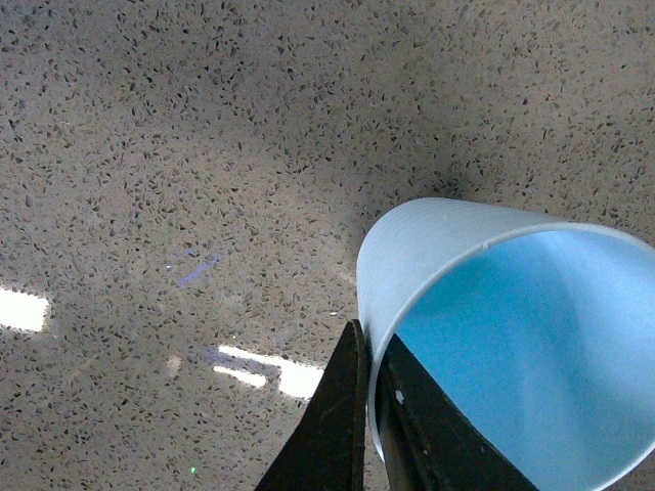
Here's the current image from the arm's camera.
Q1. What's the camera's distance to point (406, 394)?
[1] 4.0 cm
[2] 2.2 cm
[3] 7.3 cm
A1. [3] 7.3 cm

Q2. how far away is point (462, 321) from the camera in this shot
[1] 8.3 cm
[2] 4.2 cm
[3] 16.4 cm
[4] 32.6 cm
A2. [3] 16.4 cm

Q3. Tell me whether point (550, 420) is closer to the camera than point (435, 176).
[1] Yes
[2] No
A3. [1] Yes

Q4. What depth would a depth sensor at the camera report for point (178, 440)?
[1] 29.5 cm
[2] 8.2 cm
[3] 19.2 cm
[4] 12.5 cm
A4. [3] 19.2 cm

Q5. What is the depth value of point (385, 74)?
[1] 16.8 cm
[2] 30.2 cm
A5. [1] 16.8 cm

